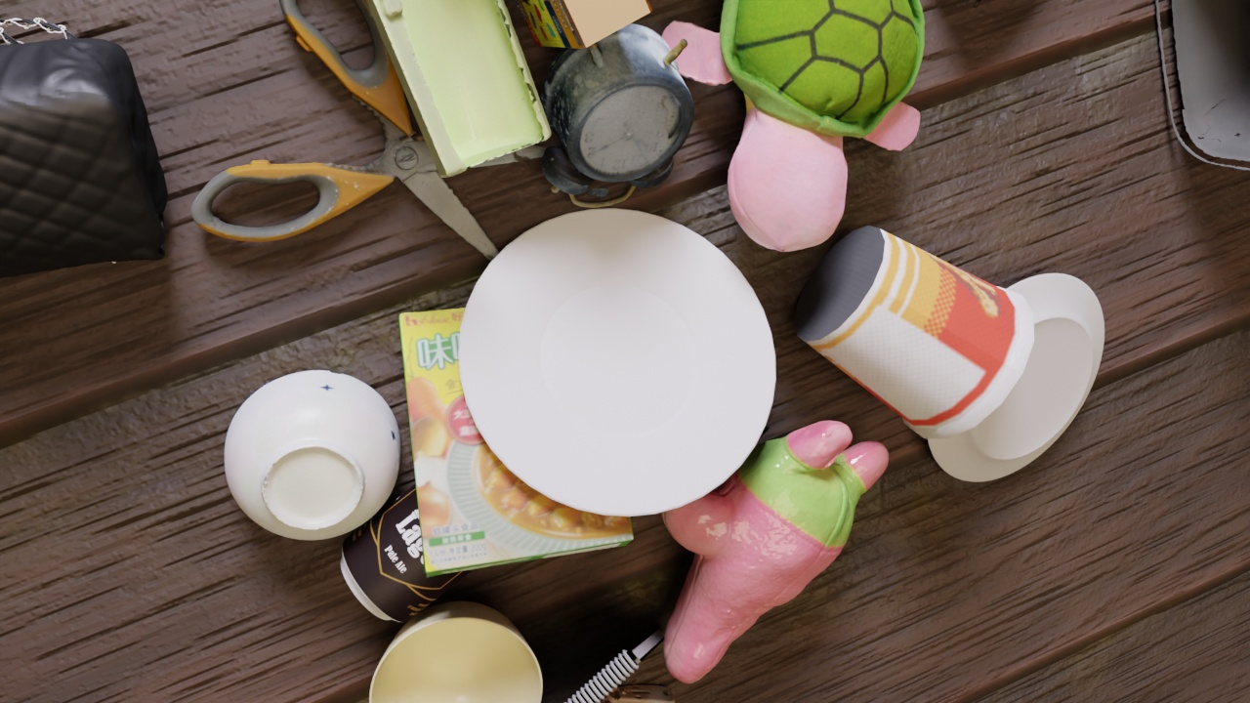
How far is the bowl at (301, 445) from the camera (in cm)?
58.3
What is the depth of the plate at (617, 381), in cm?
58.7
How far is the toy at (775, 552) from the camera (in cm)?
68.0
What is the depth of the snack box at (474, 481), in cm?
58.3
